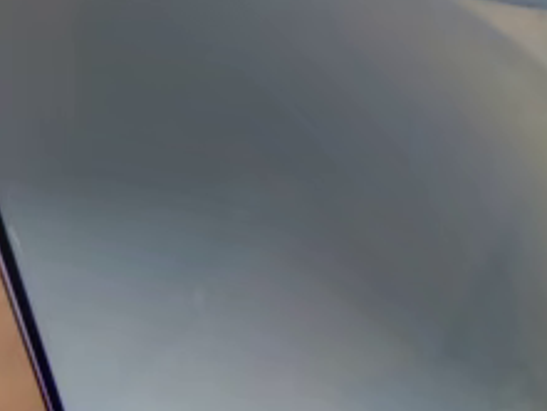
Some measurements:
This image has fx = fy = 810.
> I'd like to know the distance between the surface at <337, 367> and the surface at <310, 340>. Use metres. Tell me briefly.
The surface at <337, 367> and the surface at <310, 340> are 0.004 meters apart.
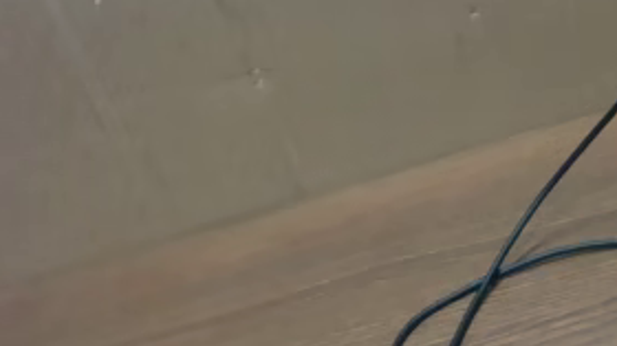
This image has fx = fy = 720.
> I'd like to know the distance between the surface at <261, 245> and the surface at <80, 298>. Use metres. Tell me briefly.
The surface at <261, 245> and the surface at <80, 298> are 0.174 meters apart.
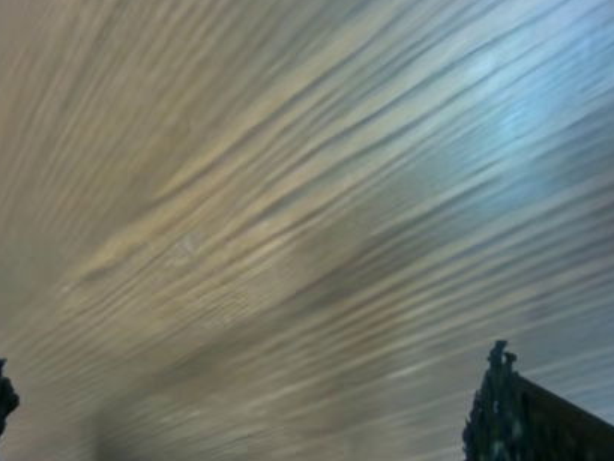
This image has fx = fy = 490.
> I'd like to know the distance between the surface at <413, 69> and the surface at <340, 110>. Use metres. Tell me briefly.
The surface at <413, 69> and the surface at <340, 110> are 0.029 meters apart.
